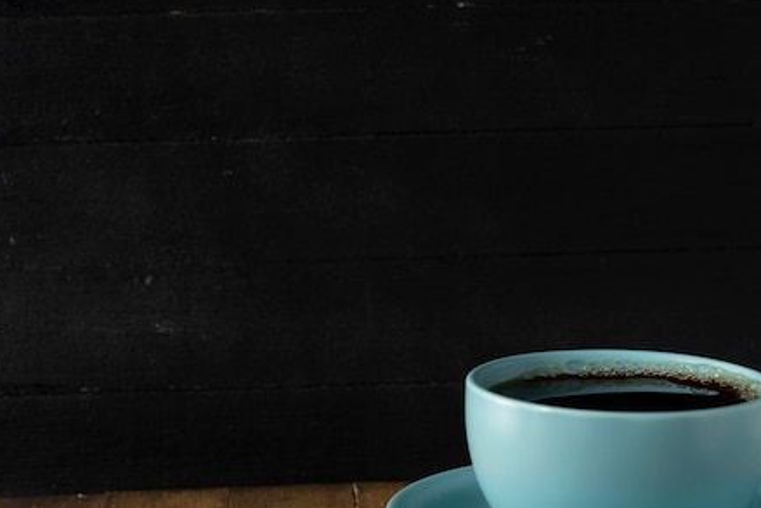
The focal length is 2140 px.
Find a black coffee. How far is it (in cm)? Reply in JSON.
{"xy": [626, 390], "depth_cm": 73.5}
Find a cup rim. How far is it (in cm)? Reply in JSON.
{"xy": [614, 359], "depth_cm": 74.3}
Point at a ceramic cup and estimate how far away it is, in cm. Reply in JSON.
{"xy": [637, 462], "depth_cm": 66.3}
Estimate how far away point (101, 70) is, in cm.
90.2
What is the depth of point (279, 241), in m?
0.92
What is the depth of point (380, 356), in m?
0.93
